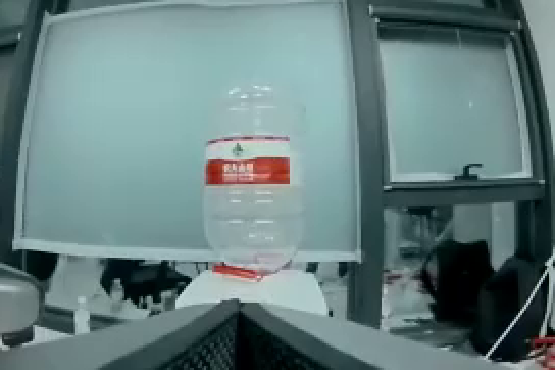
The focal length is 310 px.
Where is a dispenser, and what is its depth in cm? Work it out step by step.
Pixel: (256, 289)
Edges: (191, 285), (324, 293)
Size in the image = √((324 − 191)² + (293 − 285)²) = 133 px
True size ≈ 27.5 cm
Distance = focal length × true size / size in the image = 310 × 27.5 / 133 = 64.1 cm
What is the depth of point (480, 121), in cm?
119.0
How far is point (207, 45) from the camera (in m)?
1.361
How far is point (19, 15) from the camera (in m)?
1.596
